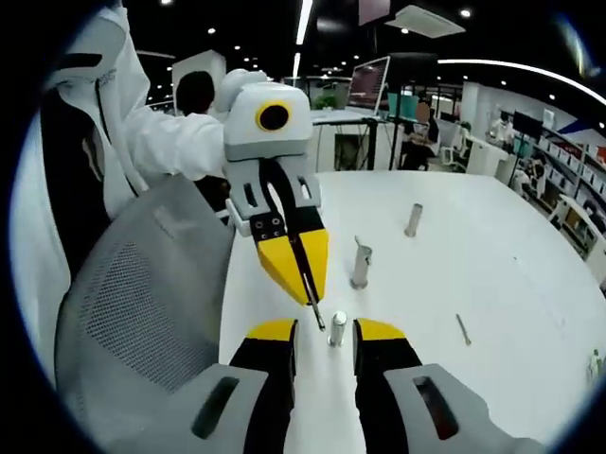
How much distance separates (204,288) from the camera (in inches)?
10.41

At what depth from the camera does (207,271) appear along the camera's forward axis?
0.285 m

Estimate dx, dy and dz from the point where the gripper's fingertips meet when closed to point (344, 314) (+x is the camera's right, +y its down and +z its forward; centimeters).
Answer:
(2.2, 1.5, 4.7)

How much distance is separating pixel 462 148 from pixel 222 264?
366.9 cm

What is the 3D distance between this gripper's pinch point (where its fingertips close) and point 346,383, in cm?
10.9

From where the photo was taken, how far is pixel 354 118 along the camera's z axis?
0.586 metres

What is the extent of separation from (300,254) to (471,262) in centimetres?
34.5

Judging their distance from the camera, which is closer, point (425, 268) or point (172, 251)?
point (172, 251)

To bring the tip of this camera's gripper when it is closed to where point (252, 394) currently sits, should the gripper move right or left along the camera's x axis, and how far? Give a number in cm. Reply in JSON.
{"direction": "left", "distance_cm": 2.4}

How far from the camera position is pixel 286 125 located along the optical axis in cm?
14.1

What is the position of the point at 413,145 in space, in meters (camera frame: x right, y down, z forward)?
(1.154, -1.019, 2.017)

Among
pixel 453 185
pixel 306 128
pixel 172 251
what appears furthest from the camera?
pixel 453 185

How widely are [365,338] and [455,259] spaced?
32.1 cm

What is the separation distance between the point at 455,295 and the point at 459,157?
3.485 m

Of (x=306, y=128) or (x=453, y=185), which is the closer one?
(x=306, y=128)

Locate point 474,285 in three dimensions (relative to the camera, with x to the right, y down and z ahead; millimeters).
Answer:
(269, 91, 251)

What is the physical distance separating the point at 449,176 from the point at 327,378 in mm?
804

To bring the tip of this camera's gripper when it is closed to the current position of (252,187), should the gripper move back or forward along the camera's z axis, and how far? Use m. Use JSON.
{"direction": "forward", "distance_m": 0.023}

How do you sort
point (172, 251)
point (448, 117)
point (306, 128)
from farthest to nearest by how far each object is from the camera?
point (448, 117) → point (172, 251) → point (306, 128)

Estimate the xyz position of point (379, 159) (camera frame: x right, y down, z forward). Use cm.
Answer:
(68.7, -77.7, 199.5)

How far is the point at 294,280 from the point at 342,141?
2158 mm

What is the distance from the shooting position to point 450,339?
189 millimetres

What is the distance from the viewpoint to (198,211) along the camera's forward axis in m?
0.302

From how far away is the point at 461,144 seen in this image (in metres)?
2.434

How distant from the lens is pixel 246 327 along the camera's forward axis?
0.220 metres

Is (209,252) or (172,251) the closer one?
(172,251)

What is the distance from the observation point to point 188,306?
219mm
